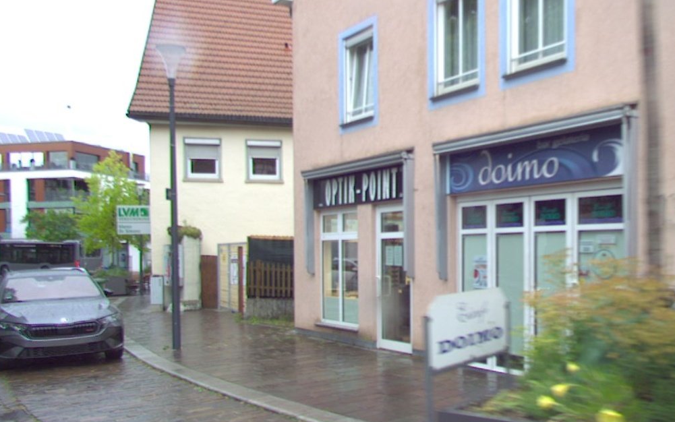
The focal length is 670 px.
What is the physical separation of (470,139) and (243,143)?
14.2 metres

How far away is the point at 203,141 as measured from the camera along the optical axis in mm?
22186

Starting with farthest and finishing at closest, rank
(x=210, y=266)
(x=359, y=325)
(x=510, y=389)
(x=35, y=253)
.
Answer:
(x=35, y=253) > (x=210, y=266) > (x=359, y=325) > (x=510, y=389)

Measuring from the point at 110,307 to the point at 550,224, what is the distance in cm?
783

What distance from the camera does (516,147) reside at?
7.84 meters

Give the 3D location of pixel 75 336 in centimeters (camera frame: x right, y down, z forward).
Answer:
(-383, 183, 1066)

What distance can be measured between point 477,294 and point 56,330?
6225mm

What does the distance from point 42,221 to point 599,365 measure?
230 ft

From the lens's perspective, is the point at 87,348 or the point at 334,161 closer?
the point at 87,348

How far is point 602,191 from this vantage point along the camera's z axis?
22.8ft

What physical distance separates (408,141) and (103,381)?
18.6 feet

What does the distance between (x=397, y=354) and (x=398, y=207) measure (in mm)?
2266

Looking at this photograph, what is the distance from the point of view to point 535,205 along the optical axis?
7995mm

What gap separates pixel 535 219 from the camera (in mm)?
7992

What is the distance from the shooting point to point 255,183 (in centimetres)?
2233

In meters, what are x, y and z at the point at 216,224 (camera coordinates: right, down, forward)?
(-3.71, 0.44, 22.07)

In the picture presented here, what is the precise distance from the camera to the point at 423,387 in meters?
9.58

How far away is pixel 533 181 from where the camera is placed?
7.85 m

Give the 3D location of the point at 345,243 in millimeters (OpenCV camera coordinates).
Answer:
(160, 539, 11854)

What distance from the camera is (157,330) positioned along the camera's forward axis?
21613mm

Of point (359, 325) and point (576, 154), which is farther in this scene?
point (359, 325)

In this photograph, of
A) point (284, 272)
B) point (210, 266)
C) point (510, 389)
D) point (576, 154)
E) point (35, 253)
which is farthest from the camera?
point (35, 253)
